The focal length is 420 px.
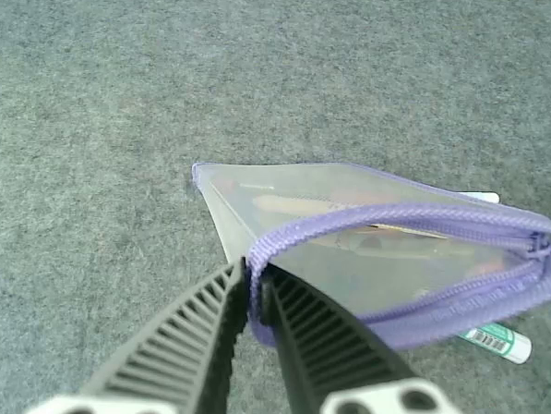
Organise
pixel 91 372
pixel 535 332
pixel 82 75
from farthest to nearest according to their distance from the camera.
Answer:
pixel 82 75 → pixel 535 332 → pixel 91 372

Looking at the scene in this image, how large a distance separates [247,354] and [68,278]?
13.1 centimetres

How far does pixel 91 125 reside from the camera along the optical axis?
1.075ft

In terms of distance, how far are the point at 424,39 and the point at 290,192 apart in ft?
0.71

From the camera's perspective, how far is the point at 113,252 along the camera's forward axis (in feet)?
0.96

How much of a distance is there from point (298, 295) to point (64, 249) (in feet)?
0.76

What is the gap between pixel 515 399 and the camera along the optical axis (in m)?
0.29

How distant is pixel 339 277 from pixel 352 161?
10.5 centimetres

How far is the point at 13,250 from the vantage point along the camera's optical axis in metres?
0.29

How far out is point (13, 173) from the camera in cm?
30.7

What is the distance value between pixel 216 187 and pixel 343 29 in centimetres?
20.5

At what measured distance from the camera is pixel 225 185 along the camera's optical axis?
0.32 meters

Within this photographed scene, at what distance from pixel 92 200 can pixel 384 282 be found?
216mm

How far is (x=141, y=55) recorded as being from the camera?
0.36m

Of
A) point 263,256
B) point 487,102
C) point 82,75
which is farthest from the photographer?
point 487,102

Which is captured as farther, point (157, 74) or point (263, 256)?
point (157, 74)

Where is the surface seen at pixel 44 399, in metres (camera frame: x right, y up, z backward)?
(-0.141, -0.118, -0.258)

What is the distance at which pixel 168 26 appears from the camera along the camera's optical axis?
0.37 m

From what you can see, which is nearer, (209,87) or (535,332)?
(535,332)

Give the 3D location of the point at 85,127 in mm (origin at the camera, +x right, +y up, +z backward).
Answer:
(-148, 62, -326)

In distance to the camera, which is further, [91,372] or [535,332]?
[535,332]

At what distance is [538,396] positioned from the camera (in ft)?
0.95

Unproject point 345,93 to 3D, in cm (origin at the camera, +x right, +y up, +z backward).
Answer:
(6.2, 10.0, -36.8)
